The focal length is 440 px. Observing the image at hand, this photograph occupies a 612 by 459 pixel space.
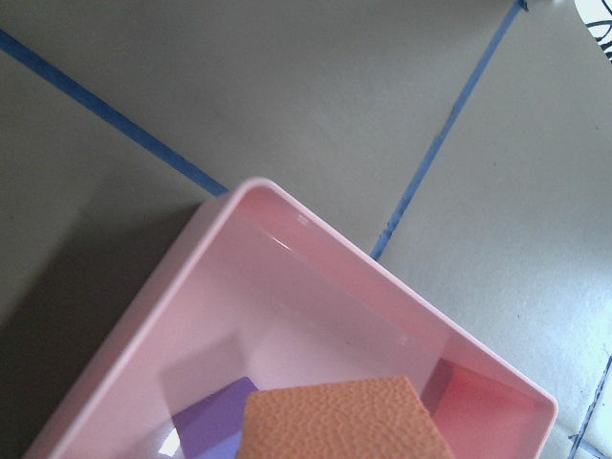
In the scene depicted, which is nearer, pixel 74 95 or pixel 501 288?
pixel 74 95

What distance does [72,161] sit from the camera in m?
0.285

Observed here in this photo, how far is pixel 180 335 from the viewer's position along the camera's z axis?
32.1 cm

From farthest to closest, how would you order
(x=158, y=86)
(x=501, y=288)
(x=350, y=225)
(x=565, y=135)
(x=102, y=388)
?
(x=565, y=135) → (x=501, y=288) → (x=350, y=225) → (x=158, y=86) → (x=102, y=388)

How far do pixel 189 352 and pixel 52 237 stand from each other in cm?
12.1

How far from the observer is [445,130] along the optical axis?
426 millimetres

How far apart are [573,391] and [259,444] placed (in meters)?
0.577

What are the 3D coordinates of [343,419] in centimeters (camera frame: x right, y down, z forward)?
(0.9, 4.5, 10.8)

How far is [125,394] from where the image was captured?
12.02 inches

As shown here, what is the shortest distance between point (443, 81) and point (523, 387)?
280 millimetres

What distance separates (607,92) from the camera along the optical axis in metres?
0.537

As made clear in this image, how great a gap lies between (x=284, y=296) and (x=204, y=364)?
79 mm

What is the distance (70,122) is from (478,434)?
1.342ft

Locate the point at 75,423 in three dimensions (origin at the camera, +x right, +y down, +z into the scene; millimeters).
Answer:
(-106, 88, 203)

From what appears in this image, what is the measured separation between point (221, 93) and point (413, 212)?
0.666ft

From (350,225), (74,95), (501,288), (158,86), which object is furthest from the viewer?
(501,288)

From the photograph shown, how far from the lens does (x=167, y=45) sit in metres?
0.307

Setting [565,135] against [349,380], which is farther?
[565,135]

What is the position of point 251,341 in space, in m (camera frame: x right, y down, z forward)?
(-0.043, 0.085, 0.346)

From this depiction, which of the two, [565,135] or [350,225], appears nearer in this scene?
[350,225]

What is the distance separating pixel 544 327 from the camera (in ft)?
1.680

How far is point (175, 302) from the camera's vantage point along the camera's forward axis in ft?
1.041

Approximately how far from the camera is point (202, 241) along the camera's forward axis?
0.226 m
